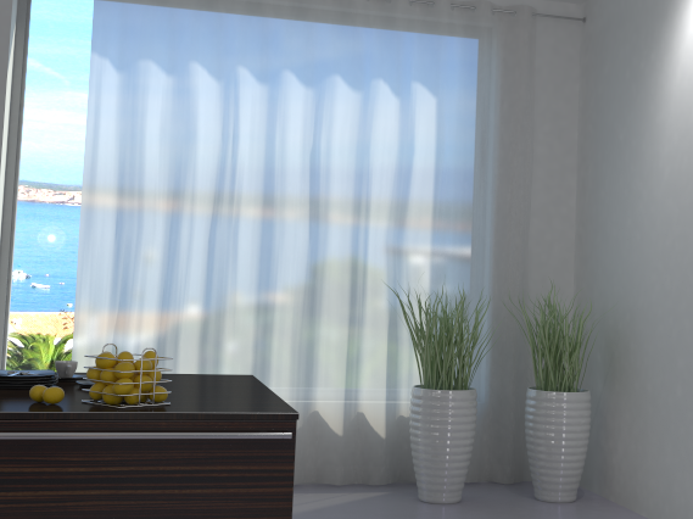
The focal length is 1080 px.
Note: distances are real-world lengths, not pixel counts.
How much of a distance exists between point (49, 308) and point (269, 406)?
11.7 ft

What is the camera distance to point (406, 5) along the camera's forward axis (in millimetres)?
6842

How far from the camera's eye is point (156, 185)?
6.56 metres

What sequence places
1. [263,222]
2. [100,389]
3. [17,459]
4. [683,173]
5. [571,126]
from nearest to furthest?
[17,459], [100,389], [683,173], [263,222], [571,126]

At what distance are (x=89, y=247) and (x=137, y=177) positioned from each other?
1.63 ft

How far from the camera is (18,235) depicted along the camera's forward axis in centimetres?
662

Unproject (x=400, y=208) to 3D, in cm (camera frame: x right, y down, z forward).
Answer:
(34, -32, 684)

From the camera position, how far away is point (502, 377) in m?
6.97

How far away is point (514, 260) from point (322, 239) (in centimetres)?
126

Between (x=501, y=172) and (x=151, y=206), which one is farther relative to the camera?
(x=501, y=172)

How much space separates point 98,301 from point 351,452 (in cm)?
178

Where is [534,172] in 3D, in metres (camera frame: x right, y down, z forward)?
(1.25, -0.58, 7.11)

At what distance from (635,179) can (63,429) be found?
4131 mm

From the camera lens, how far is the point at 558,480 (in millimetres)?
6340

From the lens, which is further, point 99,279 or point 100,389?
point 99,279

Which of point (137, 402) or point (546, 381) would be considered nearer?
point (137, 402)

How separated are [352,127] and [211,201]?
0.99m

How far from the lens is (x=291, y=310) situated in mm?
6696

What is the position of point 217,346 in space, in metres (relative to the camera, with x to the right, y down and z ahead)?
(-0.77, 0.52, 6.65)

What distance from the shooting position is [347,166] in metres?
6.76

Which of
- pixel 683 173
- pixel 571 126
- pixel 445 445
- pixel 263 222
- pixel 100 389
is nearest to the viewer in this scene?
pixel 100 389

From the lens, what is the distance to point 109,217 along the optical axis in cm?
649

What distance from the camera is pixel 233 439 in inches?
125
